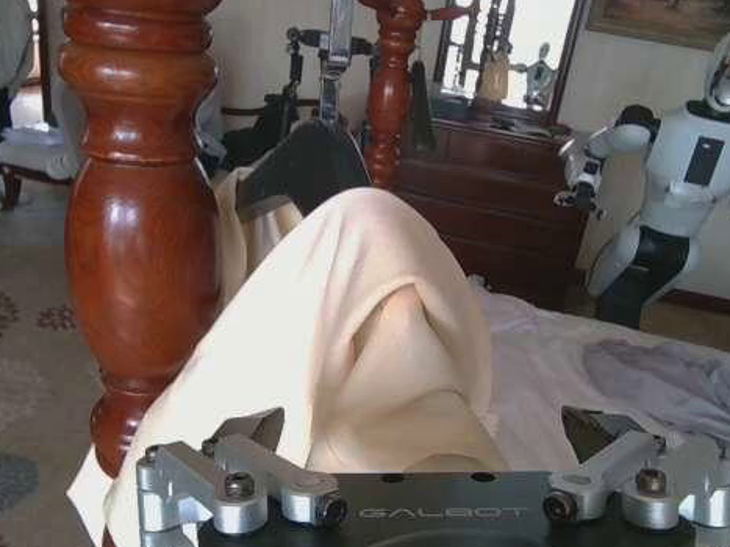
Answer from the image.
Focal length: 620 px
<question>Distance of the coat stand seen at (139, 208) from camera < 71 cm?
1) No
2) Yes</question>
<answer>2</answer>
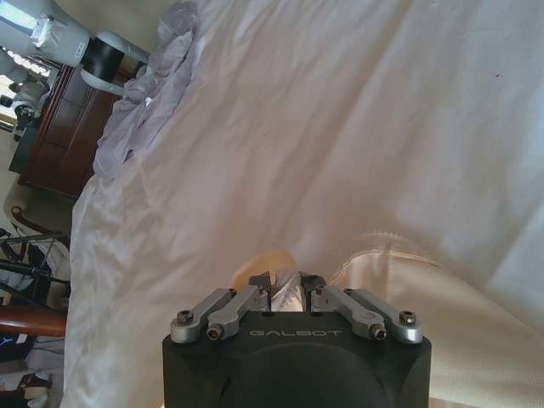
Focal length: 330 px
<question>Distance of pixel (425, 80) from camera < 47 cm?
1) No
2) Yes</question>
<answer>2</answer>
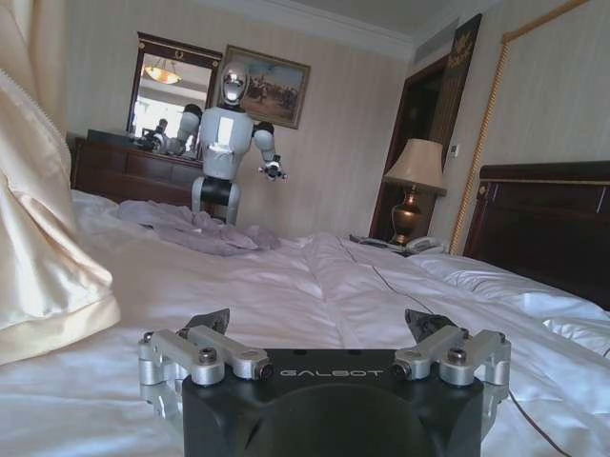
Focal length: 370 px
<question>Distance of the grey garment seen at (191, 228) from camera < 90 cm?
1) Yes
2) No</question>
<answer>2</answer>
